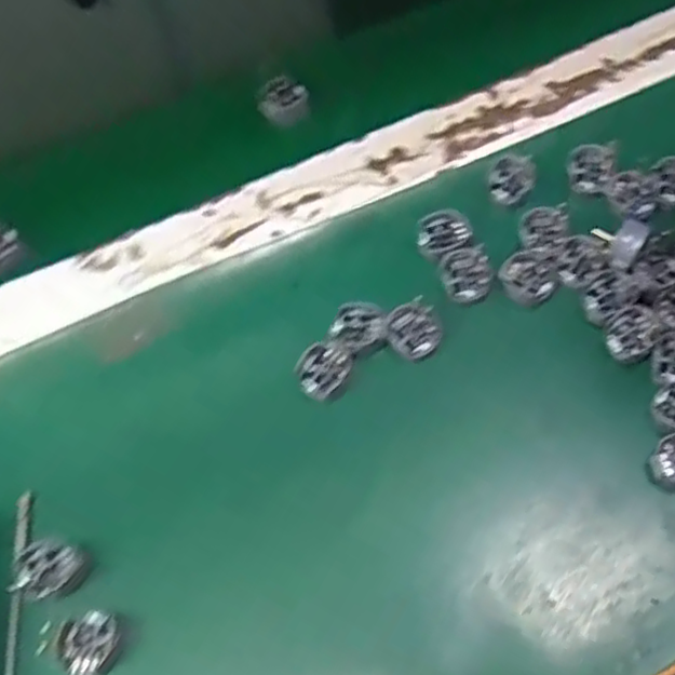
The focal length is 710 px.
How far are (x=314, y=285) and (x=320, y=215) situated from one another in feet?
0.137

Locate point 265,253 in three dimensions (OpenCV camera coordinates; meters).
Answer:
(-0.035, -0.043, 0.412)

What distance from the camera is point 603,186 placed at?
395 mm

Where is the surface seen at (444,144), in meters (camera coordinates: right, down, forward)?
(0.068, -0.113, 0.439)

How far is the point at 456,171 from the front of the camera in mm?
423

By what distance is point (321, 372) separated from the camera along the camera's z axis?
0.372 meters

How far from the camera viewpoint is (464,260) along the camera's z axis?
0.388 meters

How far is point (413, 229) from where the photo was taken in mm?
403

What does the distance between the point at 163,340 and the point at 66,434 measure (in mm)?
68

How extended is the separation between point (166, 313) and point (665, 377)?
0.868 feet

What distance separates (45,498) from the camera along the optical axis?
38.5 cm

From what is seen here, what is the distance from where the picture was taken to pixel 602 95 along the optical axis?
1.434ft

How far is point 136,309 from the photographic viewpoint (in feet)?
1.334

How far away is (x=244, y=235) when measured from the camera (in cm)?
43.1

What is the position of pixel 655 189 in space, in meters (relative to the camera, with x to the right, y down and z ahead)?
(0.181, -0.084, 0.389)

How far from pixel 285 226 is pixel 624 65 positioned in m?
0.235
